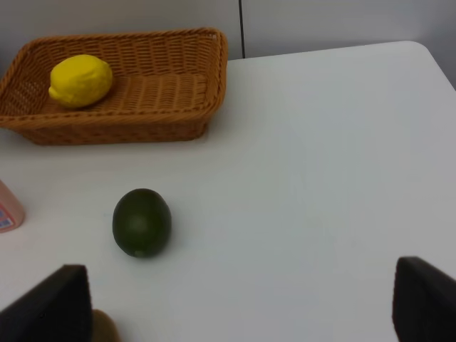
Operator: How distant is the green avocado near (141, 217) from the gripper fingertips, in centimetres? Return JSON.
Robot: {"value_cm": 30.4}
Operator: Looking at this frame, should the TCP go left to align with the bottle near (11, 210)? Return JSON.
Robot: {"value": true}
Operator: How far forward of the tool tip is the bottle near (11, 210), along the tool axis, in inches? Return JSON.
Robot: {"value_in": 12.0}
